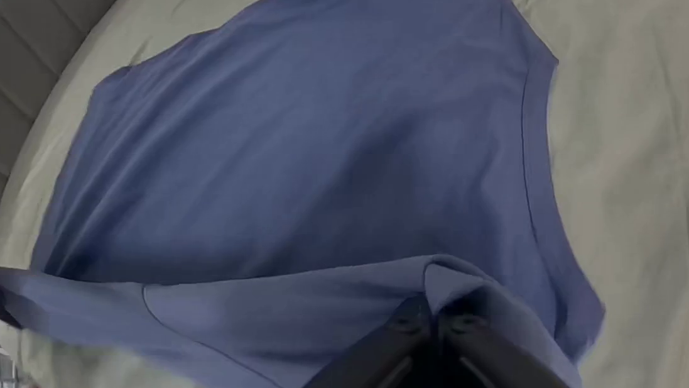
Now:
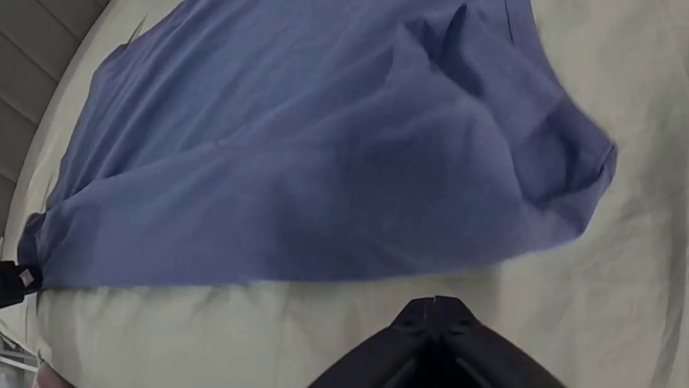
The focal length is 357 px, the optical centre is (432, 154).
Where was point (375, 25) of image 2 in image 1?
[386, 129]
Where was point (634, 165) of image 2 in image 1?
[619, 323]
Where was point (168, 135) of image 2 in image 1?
[168, 197]
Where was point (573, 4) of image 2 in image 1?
[588, 135]
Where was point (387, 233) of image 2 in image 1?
hidden
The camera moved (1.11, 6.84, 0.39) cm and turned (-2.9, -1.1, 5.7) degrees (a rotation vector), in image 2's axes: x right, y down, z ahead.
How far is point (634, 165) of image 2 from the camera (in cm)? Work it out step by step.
Match in image 1: (619, 323)
Lens distortion: too large to triangulate
Depth by eye ≈ 16.6 cm
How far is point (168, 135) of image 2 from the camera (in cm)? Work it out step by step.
Match in image 1: (168, 197)
Lens distortion: too large to triangulate
Depth by eye ≈ 27.7 cm
